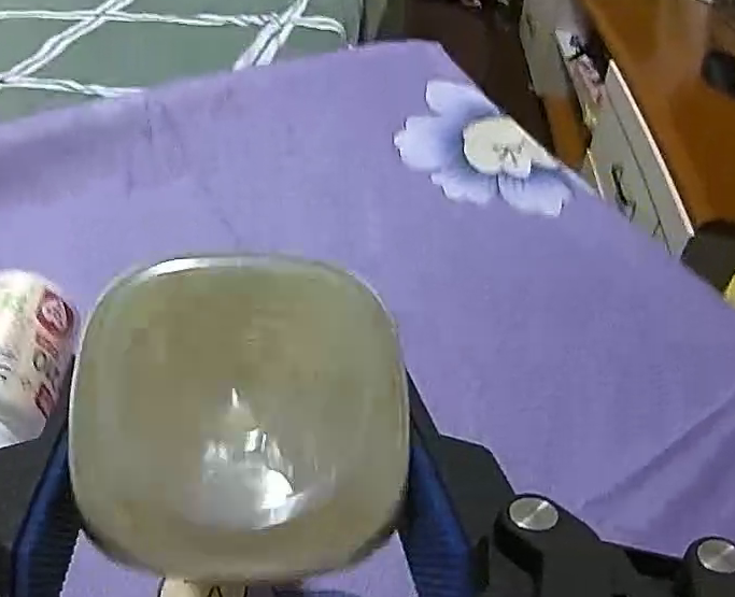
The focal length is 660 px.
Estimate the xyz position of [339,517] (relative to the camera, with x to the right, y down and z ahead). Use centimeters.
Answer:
(-0.3, 3.2, 9.3)

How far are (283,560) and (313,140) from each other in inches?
13.34

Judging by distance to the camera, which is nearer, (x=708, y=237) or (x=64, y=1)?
(x=708, y=237)

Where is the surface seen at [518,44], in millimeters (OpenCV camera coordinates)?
(637, -985, 2477)

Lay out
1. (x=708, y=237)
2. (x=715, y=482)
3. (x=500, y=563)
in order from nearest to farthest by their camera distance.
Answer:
(x=500, y=563) < (x=715, y=482) < (x=708, y=237)

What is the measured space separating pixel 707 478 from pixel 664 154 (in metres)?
0.686

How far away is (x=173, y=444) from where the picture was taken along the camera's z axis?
92mm

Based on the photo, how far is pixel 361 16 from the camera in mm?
1063

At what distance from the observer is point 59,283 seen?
0.974 ft

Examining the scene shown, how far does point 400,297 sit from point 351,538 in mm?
228

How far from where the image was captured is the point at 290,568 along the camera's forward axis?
9.1cm

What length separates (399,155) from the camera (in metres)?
0.402

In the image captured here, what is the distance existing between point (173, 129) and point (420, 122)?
0.524 feet

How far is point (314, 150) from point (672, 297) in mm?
227

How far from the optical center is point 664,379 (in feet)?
0.970

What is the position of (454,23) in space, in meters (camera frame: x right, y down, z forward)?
(0.407, -1.147, 2.638)

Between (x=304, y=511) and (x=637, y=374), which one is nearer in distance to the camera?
(x=304, y=511)

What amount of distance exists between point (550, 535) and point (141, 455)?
58mm

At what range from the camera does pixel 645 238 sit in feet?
1.222

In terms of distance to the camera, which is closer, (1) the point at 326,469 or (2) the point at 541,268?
(1) the point at 326,469

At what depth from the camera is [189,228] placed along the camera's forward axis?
0.336m

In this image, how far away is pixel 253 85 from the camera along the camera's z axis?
418 millimetres

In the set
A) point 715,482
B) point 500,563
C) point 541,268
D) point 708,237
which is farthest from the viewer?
point 708,237
